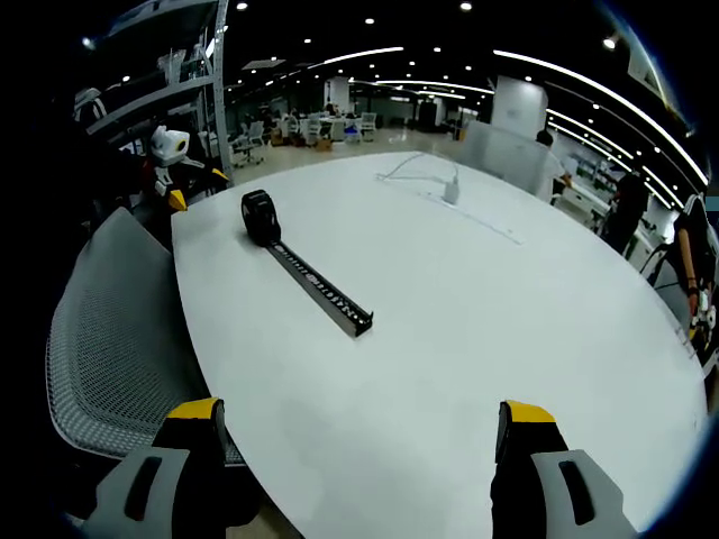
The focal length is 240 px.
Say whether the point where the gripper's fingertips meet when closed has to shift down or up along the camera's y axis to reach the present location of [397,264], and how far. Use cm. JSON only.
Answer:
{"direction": "up", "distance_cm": 9.2}

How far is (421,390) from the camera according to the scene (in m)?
0.20

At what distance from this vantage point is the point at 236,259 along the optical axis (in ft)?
1.10

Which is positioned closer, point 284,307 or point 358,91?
point 284,307

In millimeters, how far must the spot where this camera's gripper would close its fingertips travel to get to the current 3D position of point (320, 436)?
86

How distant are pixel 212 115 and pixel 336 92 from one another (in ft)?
16.77

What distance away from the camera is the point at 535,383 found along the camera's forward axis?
0.646ft

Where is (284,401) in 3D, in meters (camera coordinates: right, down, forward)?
(-0.070, 0.105, 0.190)

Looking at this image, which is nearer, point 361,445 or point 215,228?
point 361,445

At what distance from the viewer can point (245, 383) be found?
198 mm

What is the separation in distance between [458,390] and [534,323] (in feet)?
0.52

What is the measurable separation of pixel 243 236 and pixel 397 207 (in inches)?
12.11

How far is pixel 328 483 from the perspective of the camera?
13.8cm

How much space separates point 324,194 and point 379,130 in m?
5.40

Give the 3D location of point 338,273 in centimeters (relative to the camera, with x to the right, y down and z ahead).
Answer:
(-3.1, -1.6, 31.7)

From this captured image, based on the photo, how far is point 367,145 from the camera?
3.86m

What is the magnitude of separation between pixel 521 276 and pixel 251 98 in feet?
19.36

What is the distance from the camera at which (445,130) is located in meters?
4.54

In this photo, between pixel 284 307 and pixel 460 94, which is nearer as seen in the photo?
pixel 284 307

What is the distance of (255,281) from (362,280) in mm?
146

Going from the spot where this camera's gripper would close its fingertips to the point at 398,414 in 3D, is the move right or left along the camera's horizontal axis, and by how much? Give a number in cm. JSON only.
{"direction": "right", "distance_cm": 2.8}

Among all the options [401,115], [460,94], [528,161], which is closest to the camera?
[528,161]

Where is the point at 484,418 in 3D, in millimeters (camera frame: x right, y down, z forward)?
(116, 125, 177)

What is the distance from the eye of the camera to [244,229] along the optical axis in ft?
1.32

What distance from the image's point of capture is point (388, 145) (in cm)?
385.0

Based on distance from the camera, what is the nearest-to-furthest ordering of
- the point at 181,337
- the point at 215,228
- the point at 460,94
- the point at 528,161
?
the point at 181,337 < the point at 215,228 < the point at 528,161 < the point at 460,94

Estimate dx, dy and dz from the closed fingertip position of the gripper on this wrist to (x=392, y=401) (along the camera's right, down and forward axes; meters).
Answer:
(0.024, 0.042, 0.069)
